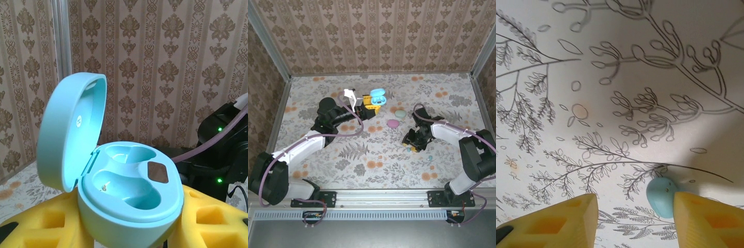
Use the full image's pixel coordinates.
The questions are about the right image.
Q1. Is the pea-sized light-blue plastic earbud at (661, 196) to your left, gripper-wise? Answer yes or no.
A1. no

